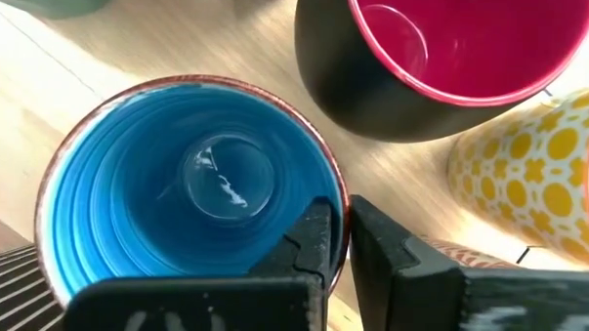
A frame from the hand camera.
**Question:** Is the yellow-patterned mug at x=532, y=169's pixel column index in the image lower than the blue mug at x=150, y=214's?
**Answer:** no

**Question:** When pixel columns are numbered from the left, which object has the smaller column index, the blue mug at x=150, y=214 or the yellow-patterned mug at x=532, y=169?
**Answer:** the blue mug

